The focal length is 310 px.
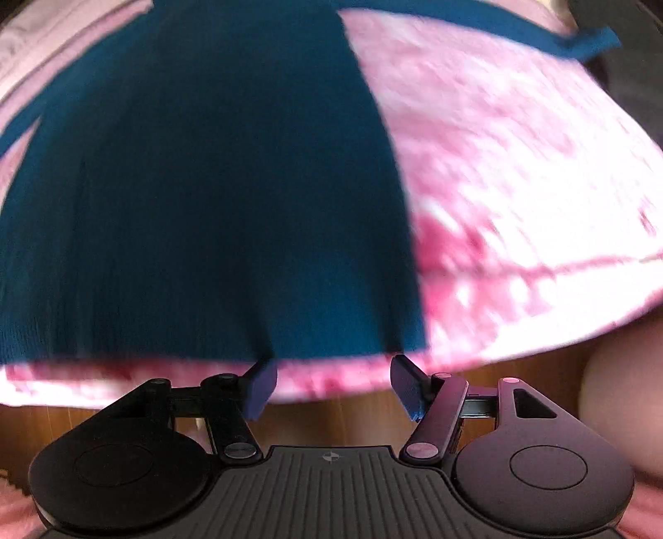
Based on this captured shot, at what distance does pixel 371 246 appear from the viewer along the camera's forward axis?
149mm

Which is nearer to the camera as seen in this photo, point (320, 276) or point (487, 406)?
point (487, 406)

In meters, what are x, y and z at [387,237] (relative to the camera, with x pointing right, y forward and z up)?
(0.027, 0.151, 0.025)

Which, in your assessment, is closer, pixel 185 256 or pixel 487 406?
pixel 487 406

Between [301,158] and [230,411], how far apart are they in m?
0.133

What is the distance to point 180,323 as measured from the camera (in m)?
0.137

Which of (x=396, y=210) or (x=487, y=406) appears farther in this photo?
(x=396, y=210)

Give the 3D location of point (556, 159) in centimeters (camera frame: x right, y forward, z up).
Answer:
(19.0, 19.4, 10.8)

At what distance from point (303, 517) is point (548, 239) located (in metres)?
0.223

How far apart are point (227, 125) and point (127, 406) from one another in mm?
162

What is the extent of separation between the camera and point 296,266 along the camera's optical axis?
0.144 meters

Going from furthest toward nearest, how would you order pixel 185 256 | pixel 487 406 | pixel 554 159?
1. pixel 554 159
2. pixel 185 256
3. pixel 487 406

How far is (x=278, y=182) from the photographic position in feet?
0.501

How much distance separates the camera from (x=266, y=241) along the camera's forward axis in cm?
14.6

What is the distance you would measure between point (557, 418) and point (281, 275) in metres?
0.123

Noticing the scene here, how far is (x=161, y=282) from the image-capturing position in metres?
0.140

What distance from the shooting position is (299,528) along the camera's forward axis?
3.7 cm

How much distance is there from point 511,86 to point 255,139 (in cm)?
25.6

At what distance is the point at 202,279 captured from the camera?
14.1 cm

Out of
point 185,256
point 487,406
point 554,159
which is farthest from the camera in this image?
point 554,159

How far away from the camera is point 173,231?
146 mm

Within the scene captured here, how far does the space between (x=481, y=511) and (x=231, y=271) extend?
136mm

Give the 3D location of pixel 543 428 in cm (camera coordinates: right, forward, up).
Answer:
(4.9, 5.4, -3.3)
